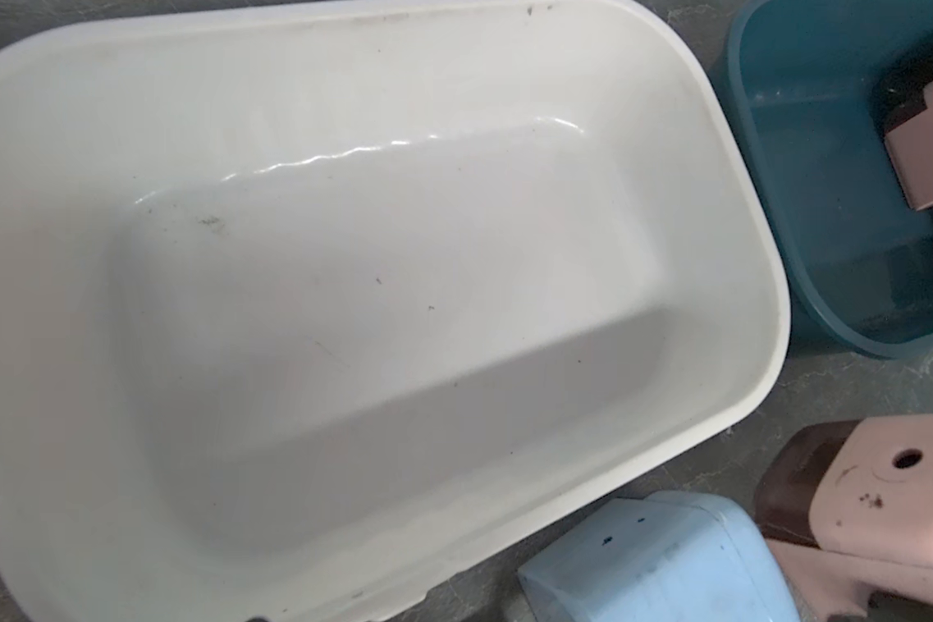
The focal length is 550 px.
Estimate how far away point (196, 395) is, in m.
0.192
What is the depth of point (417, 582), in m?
0.146
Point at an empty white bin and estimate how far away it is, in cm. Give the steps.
Position in the image: (260, 14)
Edge pixels: (257, 8), (443, 581)
Span in pixels = √((443 − 257)² + (581 − 8)²) = 602 px
Actual span ≈ 16.2 cm
Depth = focal length × actual span / span in pixels = 550 × 16.2 / 602 = 14.8 cm
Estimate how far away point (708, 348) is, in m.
0.240
